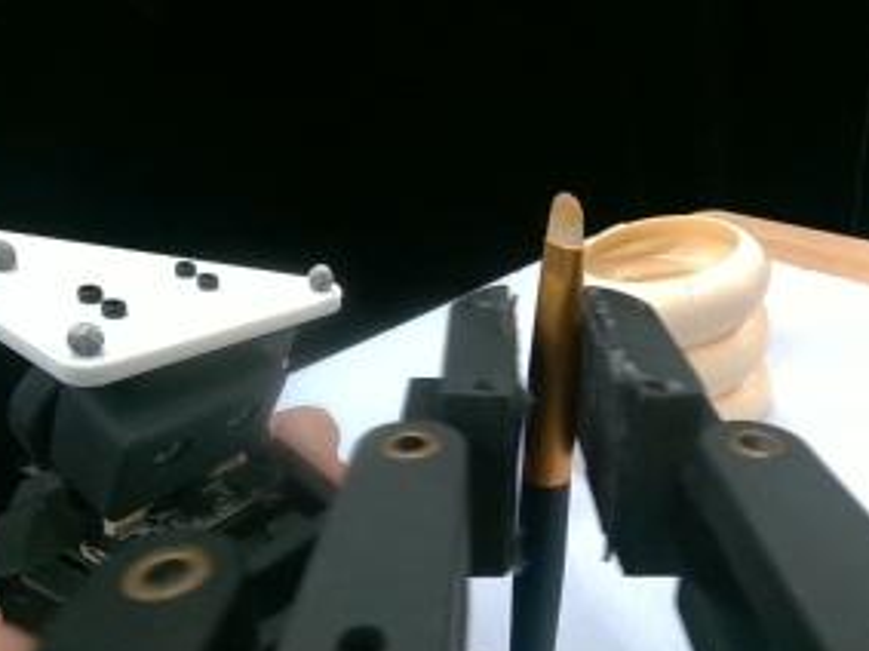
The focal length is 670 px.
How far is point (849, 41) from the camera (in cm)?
124.5
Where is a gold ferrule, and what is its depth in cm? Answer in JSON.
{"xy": [557, 323], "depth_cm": 9.5}
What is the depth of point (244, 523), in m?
0.16
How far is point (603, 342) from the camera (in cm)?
8.9
